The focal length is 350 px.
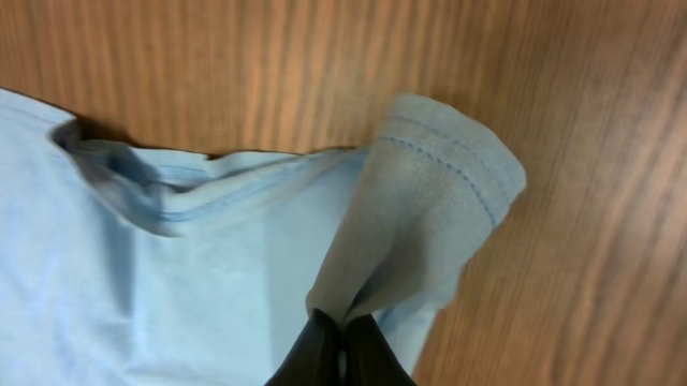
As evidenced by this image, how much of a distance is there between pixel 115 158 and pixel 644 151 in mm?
240

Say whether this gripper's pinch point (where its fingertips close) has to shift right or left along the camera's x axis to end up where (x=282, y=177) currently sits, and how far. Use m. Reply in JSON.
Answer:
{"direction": "left", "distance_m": 0.027}

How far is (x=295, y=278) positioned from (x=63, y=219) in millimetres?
154

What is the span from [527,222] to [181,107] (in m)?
0.17

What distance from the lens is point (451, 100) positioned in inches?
5.60

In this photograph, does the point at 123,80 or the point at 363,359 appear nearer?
the point at 363,359

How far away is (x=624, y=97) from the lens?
128mm

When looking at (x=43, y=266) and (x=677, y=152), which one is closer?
(x=677, y=152)

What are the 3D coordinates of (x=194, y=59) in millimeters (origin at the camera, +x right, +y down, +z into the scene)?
(-68, -62, 163)

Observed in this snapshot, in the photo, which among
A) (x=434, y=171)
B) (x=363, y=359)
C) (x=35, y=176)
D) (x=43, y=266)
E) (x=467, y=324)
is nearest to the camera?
(x=363, y=359)

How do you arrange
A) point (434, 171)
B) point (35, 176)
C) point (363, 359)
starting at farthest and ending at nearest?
point (35, 176) > point (434, 171) > point (363, 359)

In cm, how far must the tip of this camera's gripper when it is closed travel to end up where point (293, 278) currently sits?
8.3

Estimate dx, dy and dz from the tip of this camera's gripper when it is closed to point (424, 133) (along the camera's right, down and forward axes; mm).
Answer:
(31, -56, 35)

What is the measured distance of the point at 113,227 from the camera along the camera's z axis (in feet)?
0.62

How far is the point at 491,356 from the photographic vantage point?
172 millimetres

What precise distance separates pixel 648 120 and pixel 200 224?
19.8cm

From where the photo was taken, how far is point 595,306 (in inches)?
6.01

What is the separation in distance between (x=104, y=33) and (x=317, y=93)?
112 mm

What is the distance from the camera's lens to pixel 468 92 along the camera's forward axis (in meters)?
0.14

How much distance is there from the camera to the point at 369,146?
15.3cm

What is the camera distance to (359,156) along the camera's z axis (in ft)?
0.51

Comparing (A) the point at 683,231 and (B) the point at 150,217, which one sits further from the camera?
(B) the point at 150,217

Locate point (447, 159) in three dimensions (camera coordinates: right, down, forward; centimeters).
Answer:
(3.9, -1.2, 12.7)

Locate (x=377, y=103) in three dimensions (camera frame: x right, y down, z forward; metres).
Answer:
(0.016, -0.038, 0.149)

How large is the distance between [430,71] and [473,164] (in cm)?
4.3

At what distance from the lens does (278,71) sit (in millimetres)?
155

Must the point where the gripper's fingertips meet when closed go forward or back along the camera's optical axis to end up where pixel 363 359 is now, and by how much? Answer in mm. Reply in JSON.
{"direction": "back", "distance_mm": 34}
